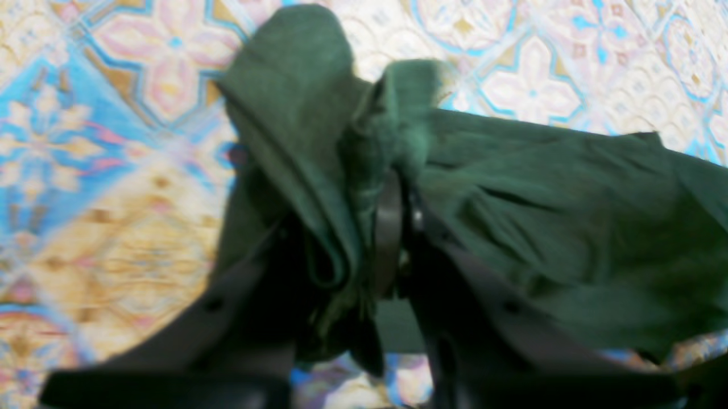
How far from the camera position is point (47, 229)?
162 millimetres

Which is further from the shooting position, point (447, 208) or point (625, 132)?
point (625, 132)

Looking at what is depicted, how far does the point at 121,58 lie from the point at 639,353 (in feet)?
1.274

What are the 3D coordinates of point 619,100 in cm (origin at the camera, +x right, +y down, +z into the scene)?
(20.8, -9.0, 25.5)

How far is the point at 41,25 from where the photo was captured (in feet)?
0.545

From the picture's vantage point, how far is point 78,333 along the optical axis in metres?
0.164

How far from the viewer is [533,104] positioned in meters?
0.235

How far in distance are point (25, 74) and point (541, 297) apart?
33.1cm

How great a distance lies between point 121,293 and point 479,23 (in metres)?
0.293

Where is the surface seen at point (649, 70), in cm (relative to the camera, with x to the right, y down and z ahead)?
(24.4, -12.0, 26.5)

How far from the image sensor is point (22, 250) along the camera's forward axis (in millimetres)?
160

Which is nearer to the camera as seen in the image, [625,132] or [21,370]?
[21,370]

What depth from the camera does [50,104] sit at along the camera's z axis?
16.5 centimetres

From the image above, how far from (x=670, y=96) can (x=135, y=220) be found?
16.68 inches

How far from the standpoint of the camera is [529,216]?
206mm

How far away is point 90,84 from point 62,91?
0.014 metres

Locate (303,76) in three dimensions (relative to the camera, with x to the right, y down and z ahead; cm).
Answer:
(-3.7, -7.3, 17.2)

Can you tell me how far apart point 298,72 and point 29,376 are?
0.709 feet

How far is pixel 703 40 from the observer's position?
0.927 ft

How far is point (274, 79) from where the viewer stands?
16.9cm

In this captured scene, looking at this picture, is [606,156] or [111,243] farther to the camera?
[606,156]
